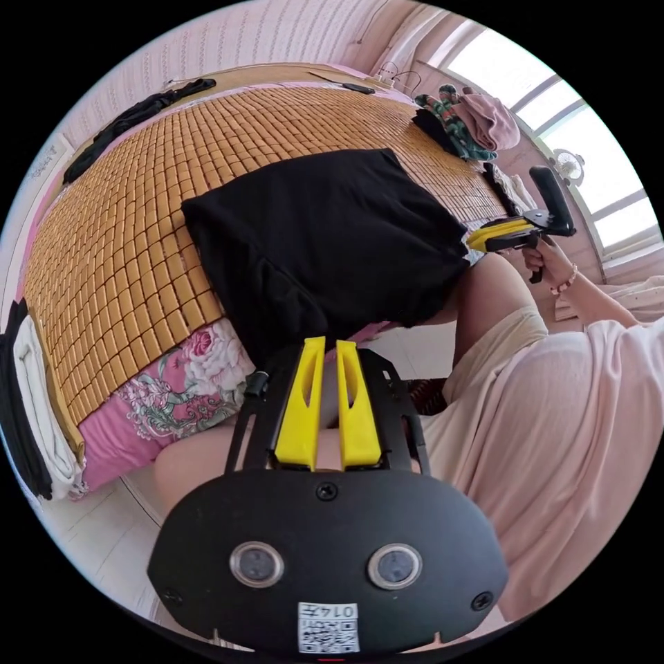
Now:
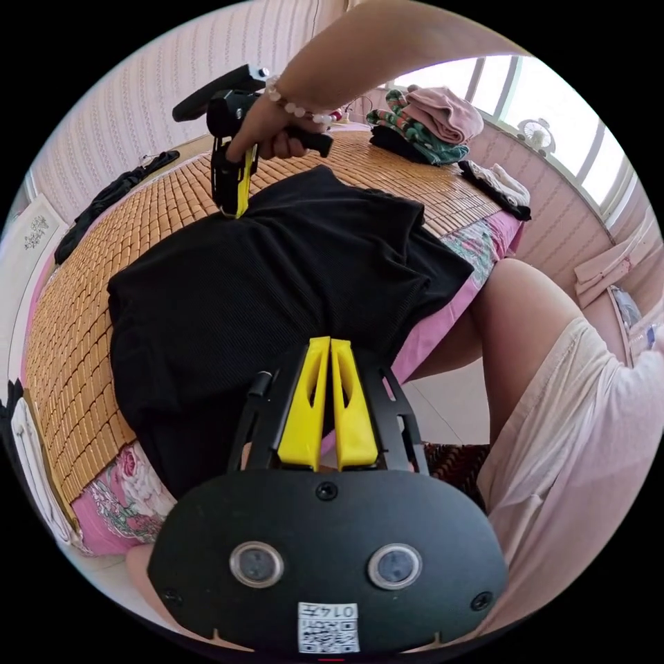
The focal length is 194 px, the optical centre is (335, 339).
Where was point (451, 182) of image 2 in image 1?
[471, 178]
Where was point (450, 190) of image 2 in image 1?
[468, 186]
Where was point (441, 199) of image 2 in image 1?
[459, 193]
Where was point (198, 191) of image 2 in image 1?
[256, 125]
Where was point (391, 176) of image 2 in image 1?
[425, 161]
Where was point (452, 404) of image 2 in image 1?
[422, 359]
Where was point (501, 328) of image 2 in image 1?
[476, 298]
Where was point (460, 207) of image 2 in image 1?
[472, 203]
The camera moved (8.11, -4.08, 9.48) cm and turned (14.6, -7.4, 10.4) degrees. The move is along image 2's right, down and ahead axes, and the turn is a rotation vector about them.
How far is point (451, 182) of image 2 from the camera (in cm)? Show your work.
In image 1: (471, 178)
Lens distortion: too large to triangulate
Depth by eye ≈ 38.4 cm
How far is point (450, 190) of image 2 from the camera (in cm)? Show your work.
In image 1: (468, 186)
Lens distortion: too large to triangulate
Depth by eye ≈ 35.2 cm
